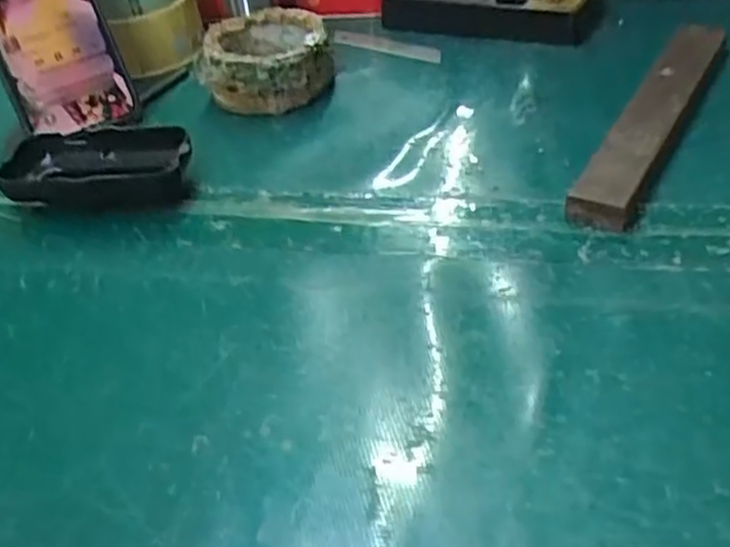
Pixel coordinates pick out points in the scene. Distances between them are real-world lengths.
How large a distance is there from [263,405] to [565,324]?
136 millimetres

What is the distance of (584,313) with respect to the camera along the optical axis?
34.5cm

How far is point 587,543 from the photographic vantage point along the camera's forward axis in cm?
26.4

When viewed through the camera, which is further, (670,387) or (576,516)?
(670,387)

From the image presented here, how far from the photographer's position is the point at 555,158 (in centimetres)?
43.0

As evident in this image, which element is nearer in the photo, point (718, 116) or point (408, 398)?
point (408, 398)

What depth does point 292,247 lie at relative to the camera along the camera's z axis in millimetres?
401

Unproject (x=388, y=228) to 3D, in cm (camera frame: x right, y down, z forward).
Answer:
(1.2, -2.4, 40.4)

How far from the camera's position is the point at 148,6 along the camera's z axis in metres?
0.542

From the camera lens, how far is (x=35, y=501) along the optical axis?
0.298 metres

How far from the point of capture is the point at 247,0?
1.816 feet

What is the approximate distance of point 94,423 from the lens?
32.6 cm

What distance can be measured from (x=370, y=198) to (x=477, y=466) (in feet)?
0.589

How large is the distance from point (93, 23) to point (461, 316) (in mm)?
310

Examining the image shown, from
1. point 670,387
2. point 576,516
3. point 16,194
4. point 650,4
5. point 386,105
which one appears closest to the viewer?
point 576,516

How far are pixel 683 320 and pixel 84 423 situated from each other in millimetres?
260

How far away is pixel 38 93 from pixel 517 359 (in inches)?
13.30

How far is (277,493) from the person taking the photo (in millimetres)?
290

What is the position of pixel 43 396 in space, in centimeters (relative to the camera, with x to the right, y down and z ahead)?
(-14.3, 5.5, 34.2)

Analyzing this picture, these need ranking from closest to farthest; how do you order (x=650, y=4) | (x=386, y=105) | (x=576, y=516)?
1. (x=576, y=516)
2. (x=386, y=105)
3. (x=650, y=4)

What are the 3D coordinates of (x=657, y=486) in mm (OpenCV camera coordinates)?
(104, 76, 276)

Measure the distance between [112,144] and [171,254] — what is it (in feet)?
0.334

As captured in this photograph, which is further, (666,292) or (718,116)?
(718,116)
